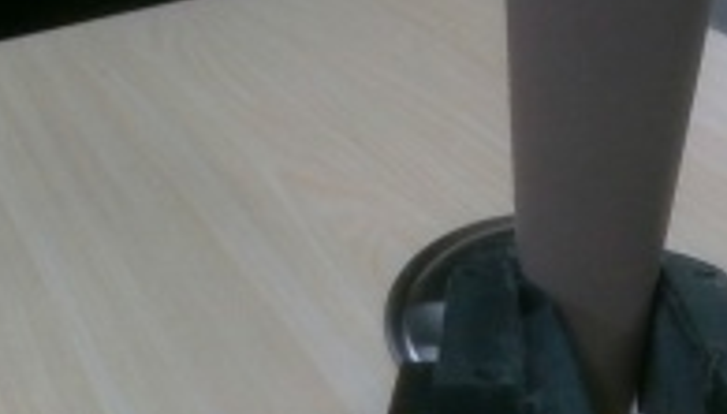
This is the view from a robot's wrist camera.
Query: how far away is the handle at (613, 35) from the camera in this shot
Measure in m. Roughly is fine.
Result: I'd estimate 0.07 m.
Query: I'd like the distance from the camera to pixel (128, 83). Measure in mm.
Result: It's roughly 585 mm from the lens.
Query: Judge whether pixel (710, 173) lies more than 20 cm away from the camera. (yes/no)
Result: Yes.
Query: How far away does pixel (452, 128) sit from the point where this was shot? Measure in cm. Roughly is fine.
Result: Its depth is about 51 cm.
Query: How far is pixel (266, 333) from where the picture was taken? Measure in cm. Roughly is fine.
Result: 37 cm, roughly.
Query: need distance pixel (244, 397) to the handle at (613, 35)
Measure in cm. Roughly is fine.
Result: Approximately 30 cm.
